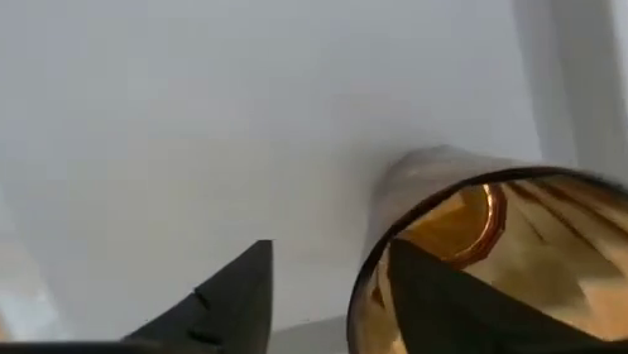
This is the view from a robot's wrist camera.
sensor-to-spot at pixel (3, 336) distance: 26.9 centimeters
larger camera distance the spot at pixel (463, 319) or the spot at pixel (171, 103): The spot at pixel (171, 103)
more distant of the spot at pixel (25, 261) / the spot at pixel (442, 115): The spot at pixel (25, 261)
measured depth of the spot at pixel (38, 14): 22.2 centimeters
